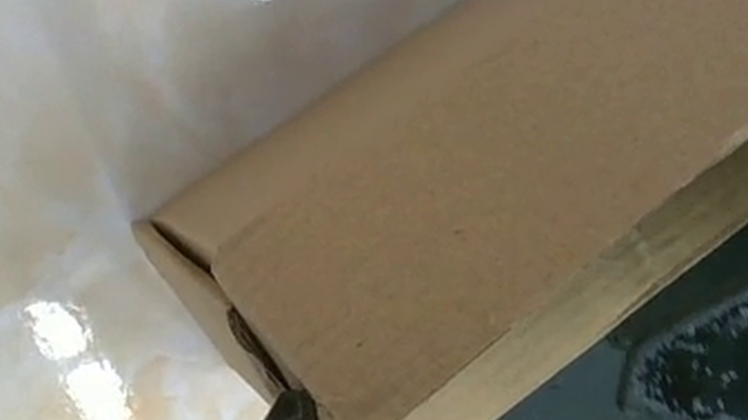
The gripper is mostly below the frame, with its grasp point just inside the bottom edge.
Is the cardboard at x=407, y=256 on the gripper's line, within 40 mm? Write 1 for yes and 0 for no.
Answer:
1
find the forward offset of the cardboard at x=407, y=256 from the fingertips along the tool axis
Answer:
About 0.012 m.
